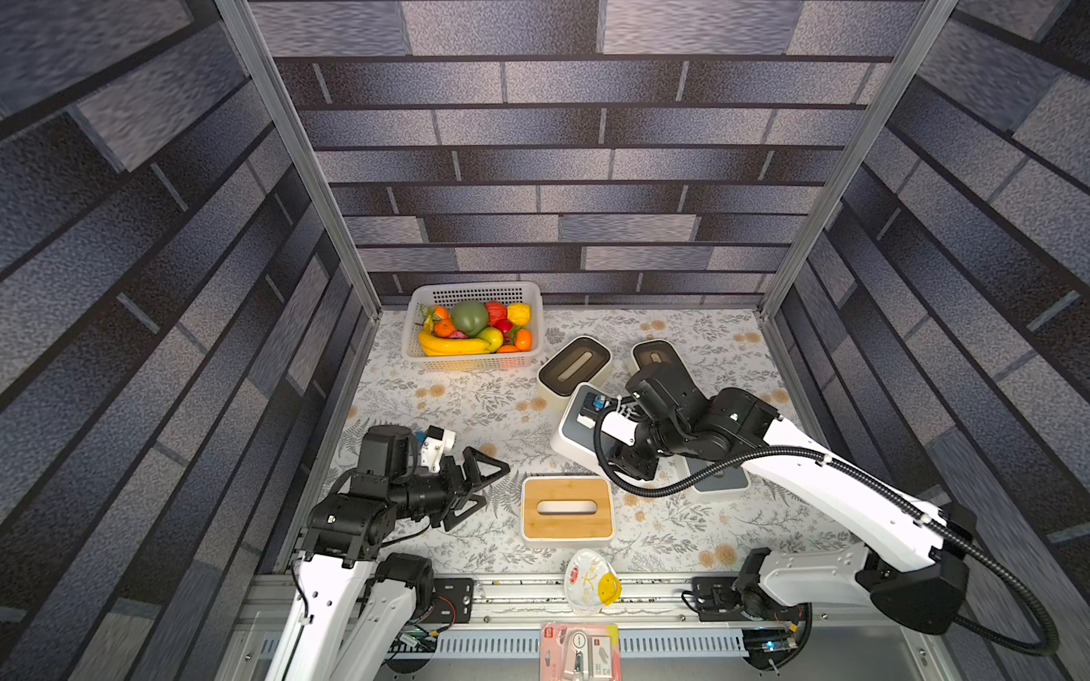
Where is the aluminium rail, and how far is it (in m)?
(645, 592), 0.781 m
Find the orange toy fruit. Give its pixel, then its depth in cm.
(523, 339), 108.5 cm
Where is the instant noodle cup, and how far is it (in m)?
(592, 585), 0.691 m
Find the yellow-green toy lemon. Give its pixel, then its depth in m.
(492, 334), 1.061 m
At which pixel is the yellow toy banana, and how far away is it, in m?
(432, 346), 1.020 m
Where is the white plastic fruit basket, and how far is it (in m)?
(450, 325), 1.100 m
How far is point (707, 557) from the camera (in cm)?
80.8
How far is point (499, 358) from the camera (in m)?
1.026
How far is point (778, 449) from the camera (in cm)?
45.1
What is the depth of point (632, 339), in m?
1.166
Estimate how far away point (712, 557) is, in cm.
80.8
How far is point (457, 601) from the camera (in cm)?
75.0
